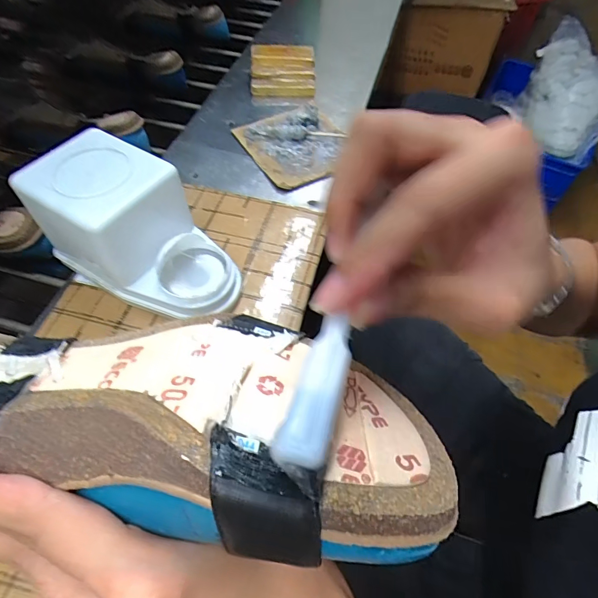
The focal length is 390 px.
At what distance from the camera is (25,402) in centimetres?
14.1

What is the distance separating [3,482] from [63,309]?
286 millimetres

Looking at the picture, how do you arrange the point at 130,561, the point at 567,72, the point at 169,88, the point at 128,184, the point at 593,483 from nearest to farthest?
1. the point at 130,561
2. the point at 593,483
3. the point at 128,184
4. the point at 169,88
5. the point at 567,72

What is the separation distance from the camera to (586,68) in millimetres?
1429

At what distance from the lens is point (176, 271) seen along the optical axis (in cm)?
37.3

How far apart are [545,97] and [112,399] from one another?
1917 millimetres

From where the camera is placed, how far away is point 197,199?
0.47 meters

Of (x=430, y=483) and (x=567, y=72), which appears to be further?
(x=567, y=72)

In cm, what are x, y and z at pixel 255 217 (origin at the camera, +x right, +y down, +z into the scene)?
(-5.0, -9.4, 45.1)

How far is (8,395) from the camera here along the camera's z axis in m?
0.14

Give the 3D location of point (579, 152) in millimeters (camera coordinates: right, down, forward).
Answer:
(1009, -526, 1413)

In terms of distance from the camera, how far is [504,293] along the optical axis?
0.14 meters

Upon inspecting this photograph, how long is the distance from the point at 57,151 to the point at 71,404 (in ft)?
0.99

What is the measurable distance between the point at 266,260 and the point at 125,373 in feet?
0.92

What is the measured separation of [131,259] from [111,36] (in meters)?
0.77

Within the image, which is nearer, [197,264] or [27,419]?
[27,419]

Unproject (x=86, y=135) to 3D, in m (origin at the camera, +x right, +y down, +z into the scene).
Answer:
(-0.197, -0.151, 0.361)

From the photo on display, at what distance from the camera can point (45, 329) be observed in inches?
14.18

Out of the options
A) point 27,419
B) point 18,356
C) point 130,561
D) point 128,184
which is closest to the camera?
point 130,561

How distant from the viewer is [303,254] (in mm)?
423

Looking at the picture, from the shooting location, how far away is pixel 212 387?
13.4 centimetres

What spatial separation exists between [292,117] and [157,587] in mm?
561
